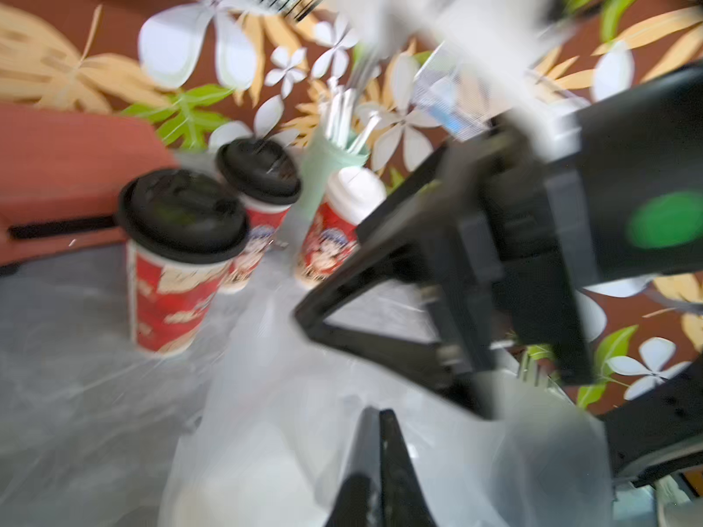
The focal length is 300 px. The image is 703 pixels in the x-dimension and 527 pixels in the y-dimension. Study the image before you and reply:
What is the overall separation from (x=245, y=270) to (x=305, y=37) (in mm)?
460

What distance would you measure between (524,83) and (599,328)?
0.714 metres

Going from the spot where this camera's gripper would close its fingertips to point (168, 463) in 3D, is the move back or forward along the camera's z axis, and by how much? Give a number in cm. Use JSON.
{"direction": "forward", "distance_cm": 18.3}

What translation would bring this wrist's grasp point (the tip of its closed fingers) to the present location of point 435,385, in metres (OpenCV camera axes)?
(0.020, -0.011, 0.001)

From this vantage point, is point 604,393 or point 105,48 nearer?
point 105,48

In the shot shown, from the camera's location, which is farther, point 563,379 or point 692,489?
point 692,489

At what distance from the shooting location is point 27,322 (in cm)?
29.6

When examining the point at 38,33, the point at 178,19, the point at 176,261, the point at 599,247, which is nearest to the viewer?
the point at 599,247

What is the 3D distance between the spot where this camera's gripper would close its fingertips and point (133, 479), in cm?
27.8

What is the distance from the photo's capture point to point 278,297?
446 mm

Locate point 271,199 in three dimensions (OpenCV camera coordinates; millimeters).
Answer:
(-77, -59, 299)

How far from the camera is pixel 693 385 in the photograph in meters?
0.252

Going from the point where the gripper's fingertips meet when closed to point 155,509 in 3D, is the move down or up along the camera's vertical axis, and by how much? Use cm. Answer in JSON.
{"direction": "down", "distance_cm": 13.9}

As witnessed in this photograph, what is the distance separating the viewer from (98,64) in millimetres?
412

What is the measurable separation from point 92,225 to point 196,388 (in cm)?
20.6

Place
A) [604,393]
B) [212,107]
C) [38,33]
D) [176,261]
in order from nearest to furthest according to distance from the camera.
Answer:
[176,261], [38,33], [212,107], [604,393]

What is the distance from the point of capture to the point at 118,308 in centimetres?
33.9

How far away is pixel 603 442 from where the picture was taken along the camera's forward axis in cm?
32.6

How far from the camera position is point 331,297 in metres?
0.107

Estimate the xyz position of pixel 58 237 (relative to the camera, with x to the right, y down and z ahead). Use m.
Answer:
(-0.287, -0.025, 0.318)

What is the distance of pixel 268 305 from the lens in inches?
16.96

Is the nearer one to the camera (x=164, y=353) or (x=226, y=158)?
(x=226, y=158)

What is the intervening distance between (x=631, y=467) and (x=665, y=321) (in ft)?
1.203

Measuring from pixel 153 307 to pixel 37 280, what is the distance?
157 mm

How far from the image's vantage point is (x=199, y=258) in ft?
0.727

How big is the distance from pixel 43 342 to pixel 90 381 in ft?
0.176

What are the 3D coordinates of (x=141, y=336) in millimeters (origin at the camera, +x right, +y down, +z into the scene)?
(-198, 65, 302)
